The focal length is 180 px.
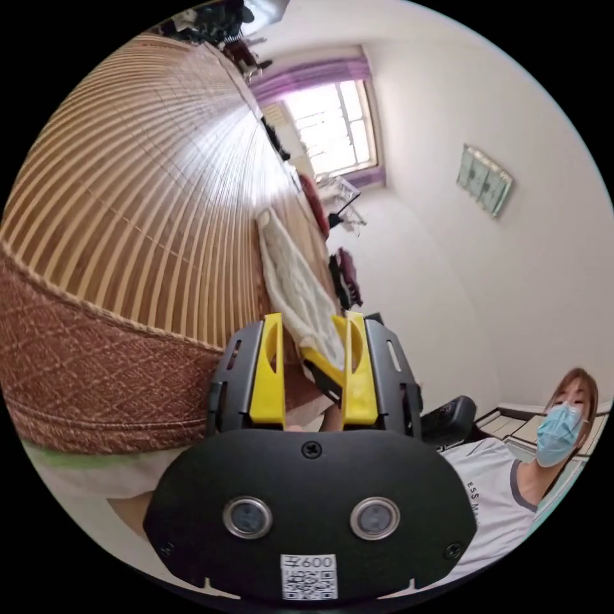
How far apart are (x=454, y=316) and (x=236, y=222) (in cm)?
517.4

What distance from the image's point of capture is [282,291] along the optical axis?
43.6cm

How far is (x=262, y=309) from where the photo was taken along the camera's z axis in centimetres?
31.2

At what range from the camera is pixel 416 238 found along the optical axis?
15.125 feet

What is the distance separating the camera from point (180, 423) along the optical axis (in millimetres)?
106

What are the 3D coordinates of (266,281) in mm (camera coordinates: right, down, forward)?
(-95, -68, 373)

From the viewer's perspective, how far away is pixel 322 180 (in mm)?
4872

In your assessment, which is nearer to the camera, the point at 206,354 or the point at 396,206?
the point at 206,354

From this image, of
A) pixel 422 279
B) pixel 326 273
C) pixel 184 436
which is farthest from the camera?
pixel 422 279

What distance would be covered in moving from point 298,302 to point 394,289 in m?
4.719

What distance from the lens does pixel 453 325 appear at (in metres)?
3.713

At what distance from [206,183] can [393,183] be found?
282.06 inches

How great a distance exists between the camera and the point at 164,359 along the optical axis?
115 millimetres

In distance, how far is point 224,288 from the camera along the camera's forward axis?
22.5 centimetres

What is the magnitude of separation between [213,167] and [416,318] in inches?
191.95

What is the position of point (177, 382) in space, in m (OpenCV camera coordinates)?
(-0.113, 0.059, 0.120)

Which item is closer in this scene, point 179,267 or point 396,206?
point 179,267

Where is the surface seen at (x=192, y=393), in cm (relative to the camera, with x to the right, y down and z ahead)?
(-10.6, 7.1, 13.1)

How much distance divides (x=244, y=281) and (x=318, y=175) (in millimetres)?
6504

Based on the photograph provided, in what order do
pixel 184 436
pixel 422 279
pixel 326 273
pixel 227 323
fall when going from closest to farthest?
1. pixel 184 436
2. pixel 227 323
3. pixel 326 273
4. pixel 422 279

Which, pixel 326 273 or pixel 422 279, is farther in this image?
pixel 422 279

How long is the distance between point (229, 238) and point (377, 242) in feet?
18.384

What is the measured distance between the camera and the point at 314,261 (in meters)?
1.232
